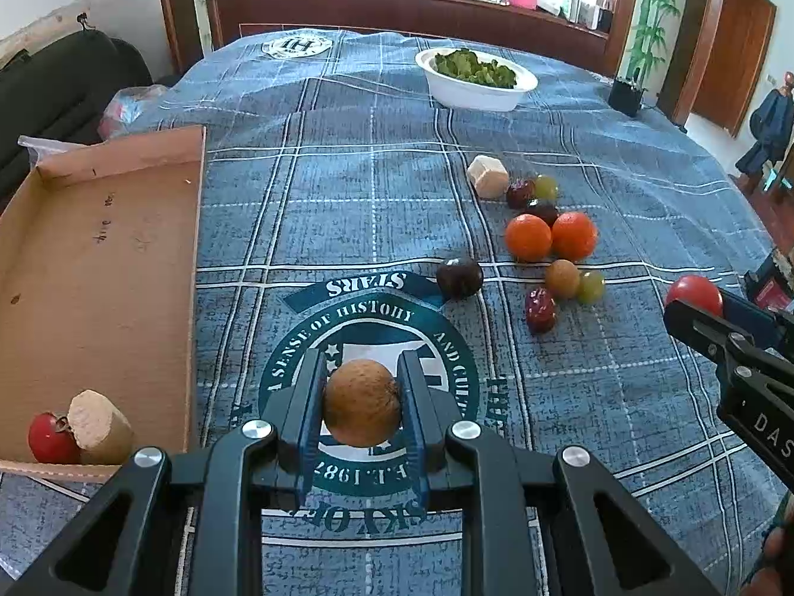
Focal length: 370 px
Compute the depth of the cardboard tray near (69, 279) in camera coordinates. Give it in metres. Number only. 0.212
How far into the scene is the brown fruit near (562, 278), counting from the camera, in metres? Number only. 0.212
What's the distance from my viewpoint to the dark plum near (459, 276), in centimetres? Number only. 21.2
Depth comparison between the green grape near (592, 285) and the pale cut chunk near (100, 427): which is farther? green grape
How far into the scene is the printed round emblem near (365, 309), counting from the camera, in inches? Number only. 8.5
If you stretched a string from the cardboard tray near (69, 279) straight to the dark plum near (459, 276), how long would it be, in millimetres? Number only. 279
